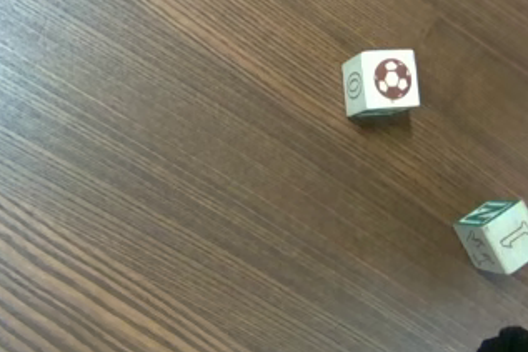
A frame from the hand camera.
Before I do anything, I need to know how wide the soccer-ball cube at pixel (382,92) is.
Best guess: 37 millimetres.
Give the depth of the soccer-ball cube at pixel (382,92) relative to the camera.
About 277 millimetres.
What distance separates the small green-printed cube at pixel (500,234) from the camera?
Depth: 285 millimetres.
